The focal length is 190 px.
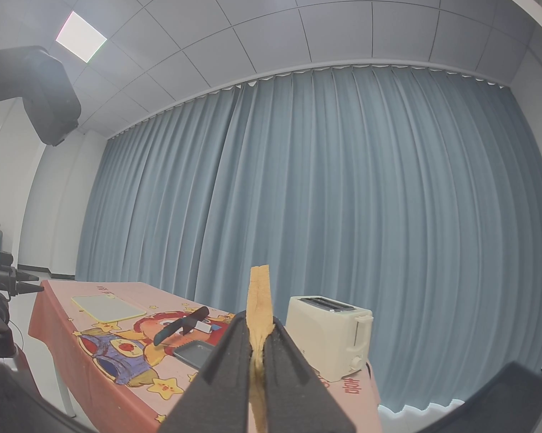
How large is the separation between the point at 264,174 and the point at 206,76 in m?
1.471

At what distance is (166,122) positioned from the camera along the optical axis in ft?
6.885

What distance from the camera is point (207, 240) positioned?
4.556 ft

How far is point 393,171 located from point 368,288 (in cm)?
78.2

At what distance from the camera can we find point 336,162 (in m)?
1.259

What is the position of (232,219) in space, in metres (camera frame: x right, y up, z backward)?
(-0.291, -0.021, -1.378)

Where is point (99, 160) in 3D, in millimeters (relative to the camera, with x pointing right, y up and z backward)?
(-3287, 1105, -2645)

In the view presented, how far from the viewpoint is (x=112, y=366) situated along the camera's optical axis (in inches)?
8.62

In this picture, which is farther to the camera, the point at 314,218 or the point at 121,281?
the point at 121,281

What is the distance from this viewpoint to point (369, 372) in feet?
1.132

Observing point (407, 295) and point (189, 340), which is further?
point (407, 295)

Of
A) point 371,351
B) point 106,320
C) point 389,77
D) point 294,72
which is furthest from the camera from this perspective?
point 294,72

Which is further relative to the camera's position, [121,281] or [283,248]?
[121,281]

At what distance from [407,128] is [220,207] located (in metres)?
1.588

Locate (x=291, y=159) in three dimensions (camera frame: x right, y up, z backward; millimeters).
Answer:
(159, 426, -1362)

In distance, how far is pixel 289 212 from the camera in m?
1.281

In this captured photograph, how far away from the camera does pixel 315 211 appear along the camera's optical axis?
4.012 ft

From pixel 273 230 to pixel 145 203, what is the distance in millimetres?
1542

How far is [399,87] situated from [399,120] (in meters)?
0.402

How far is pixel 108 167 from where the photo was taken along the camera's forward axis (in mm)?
2433

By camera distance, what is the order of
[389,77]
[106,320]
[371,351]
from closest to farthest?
[106,320] → [371,351] → [389,77]

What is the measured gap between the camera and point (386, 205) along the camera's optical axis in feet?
3.596

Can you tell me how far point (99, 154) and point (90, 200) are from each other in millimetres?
972
